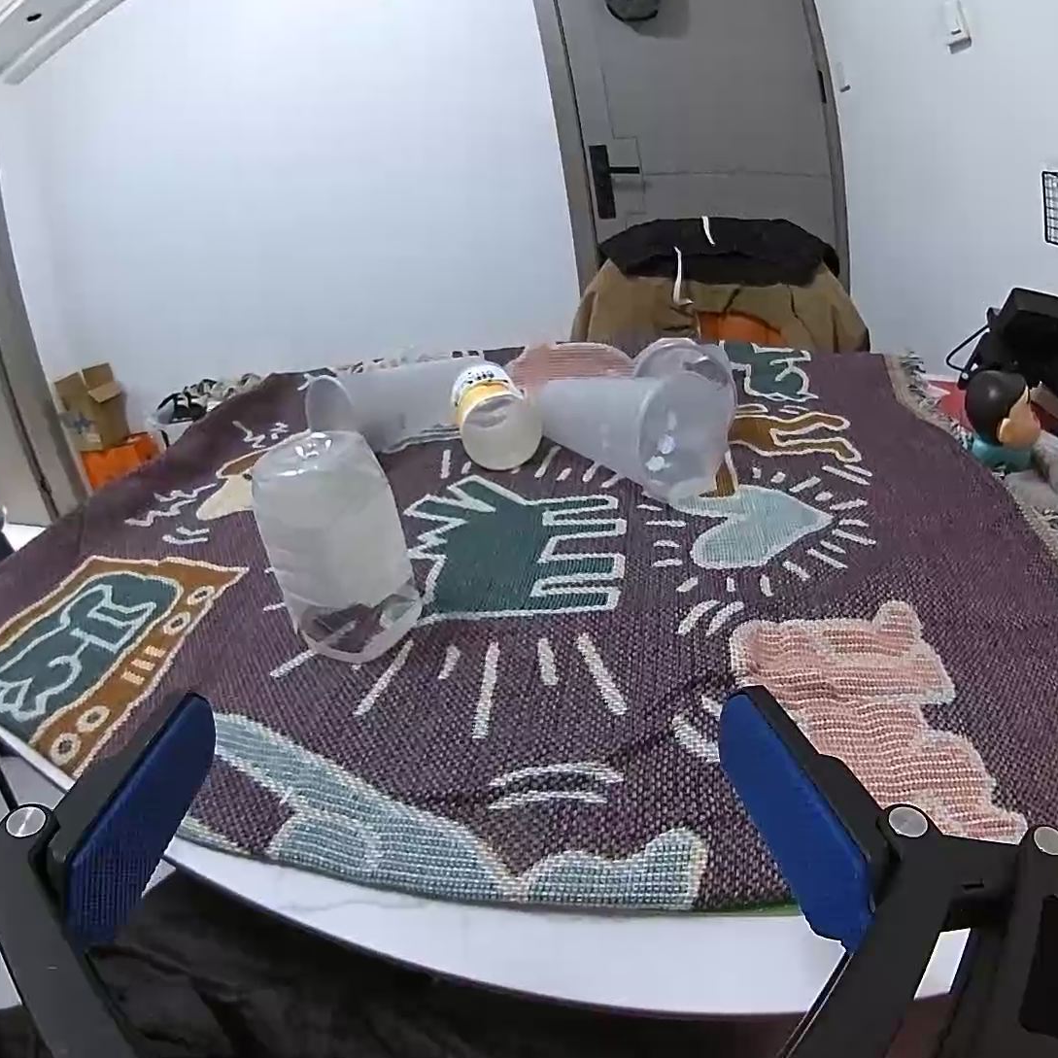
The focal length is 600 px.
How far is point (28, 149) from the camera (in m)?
1.872
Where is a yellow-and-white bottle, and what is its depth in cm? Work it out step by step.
Position in the image: (494, 428)
Edge pixels: (460, 437), (526, 396)
Apparent size = sqrt((526 - 460)**2 + (437 - 396)**2) = 78 px
True size ~ 6.1 cm
Distance = focal length * true size / apparent size = 600 * 6.1 / 78 = 46.9 cm
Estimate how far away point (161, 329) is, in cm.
223.9
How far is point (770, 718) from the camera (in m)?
0.089
